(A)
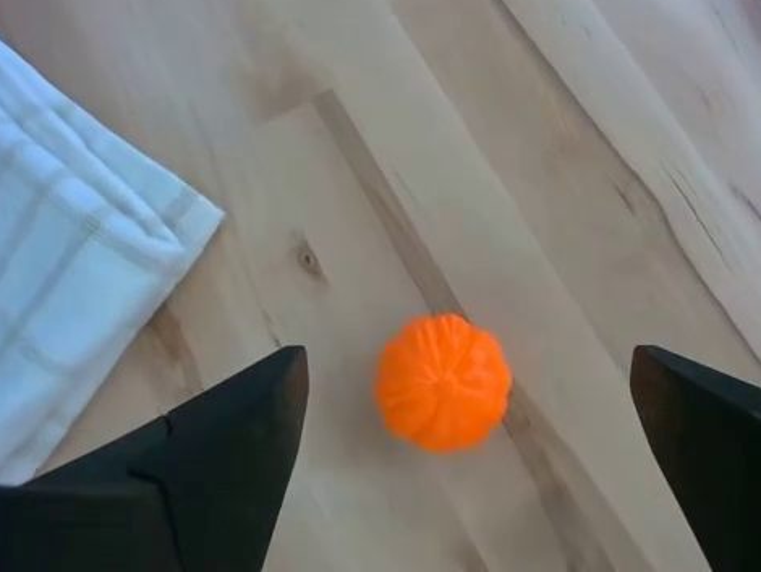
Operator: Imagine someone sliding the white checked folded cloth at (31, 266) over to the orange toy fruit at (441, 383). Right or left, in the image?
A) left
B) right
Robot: B)
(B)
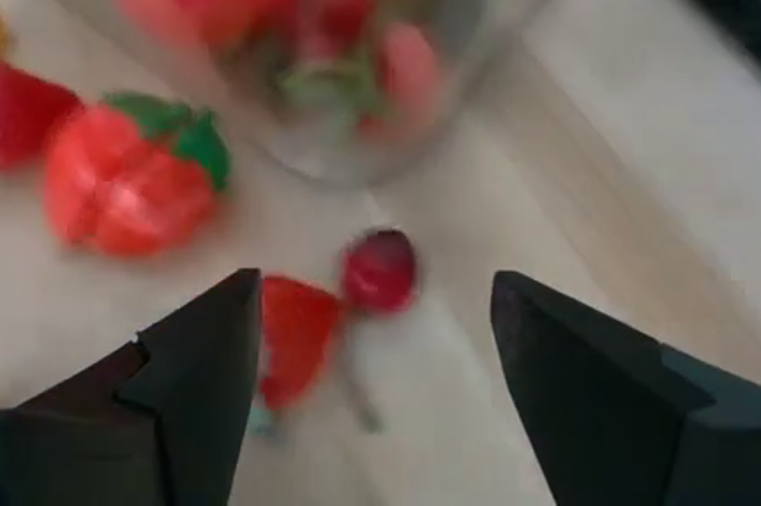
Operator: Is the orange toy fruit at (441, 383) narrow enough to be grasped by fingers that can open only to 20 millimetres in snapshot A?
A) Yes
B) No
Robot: B)
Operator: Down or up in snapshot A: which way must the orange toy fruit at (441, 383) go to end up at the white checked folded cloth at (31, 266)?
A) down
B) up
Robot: B)
